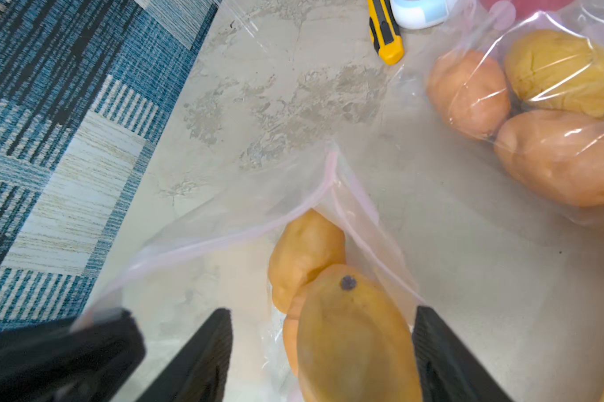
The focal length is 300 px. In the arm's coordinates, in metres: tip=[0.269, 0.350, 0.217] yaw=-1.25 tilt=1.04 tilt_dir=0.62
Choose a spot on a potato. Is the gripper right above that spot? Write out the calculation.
Potato: at (572, 158)
Spot straight below the gripper: (430, 335)
Gap right in the picture ~ 0.120 m
Gap up in the picture ~ 0.100 m
Picture right, in the arm's axes = (cos(yaw), sin(yaw)) = (cos(-1.25), sin(-1.25)) = (0.315, -0.949)
Picture up, in the arm's axes = (-sin(yaw), cos(yaw)) = (0.949, 0.315)
Move = gap right * picture right + gap up * picture up = 0.120 * (0.315, -0.949) + 0.100 * (0.949, 0.315) = (0.133, -0.082) m
New position = tip + move = (0.269, 0.350) + (0.133, -0.082) = (0.402, 0.268) m
Distance to move = sqrt(0.133**2 + (-0.082)**2) = 0.156 m
Lined up (within 0.02 m)? 0.156 >= 0.02, so no
